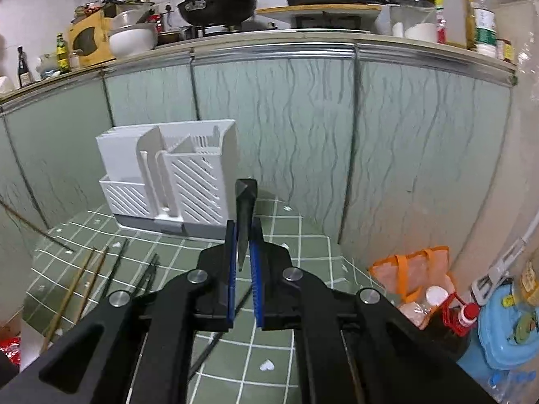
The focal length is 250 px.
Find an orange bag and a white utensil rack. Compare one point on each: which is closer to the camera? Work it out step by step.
Orange bag: pixel (404, 276), depth ~ 45.5 cm
White utensil rack: pixel (171, 174), depth ~ 35.2 cm
Depths: 35.2 < 45.5
Closer: white utensil rack
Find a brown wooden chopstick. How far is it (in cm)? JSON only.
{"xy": [54, 323], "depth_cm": 24.0}
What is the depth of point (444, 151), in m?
0.45
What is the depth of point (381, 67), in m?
0.45
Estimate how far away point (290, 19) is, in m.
0.79
